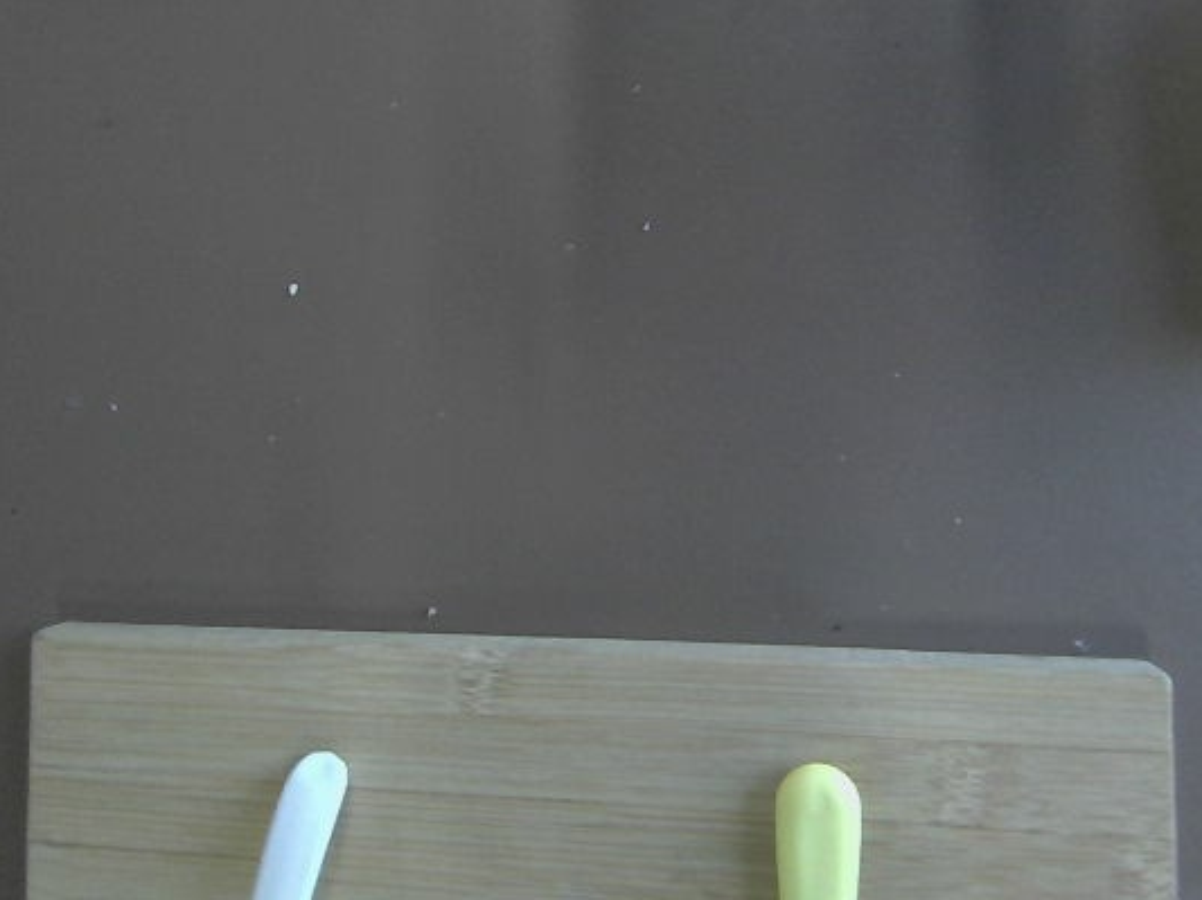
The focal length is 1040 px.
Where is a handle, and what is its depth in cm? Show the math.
Location: (314, 792)
Edge pixels: (274, 820), (330, 838)
Apparent size = √((330 - 274)² + (838 - 820)²) = 59 px
True size ≈ 1.6 cm
Depth = focal length · true size / apparent size = 1040 · 1.6 / 59 = 28.2 cm
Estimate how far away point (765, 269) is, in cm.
31.1
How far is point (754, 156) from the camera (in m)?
0.313
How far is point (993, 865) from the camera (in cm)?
27.6
